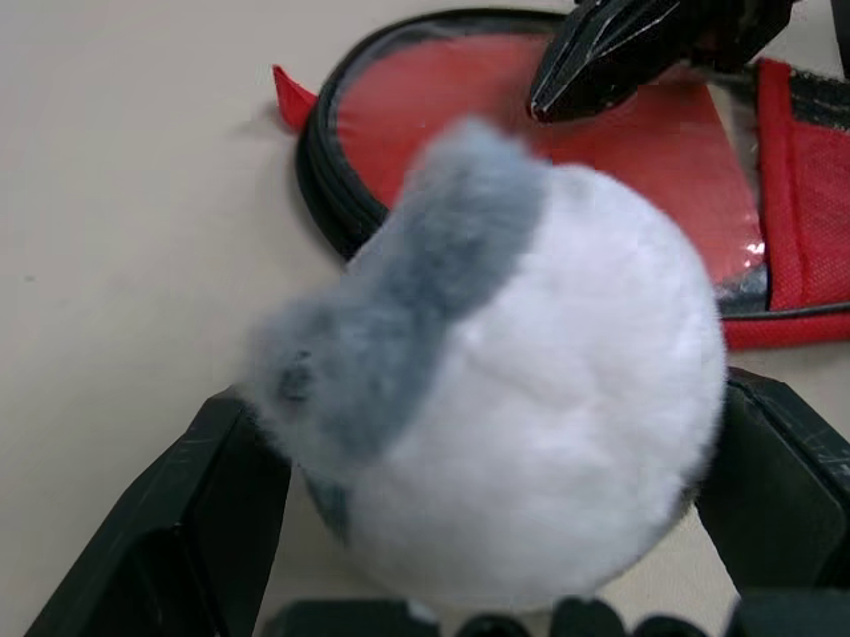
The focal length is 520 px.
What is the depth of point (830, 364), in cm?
14.5
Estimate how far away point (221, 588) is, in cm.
6.6
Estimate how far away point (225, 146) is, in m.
0.19
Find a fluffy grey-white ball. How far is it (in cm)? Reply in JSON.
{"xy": [531, 385], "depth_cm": 6.1}
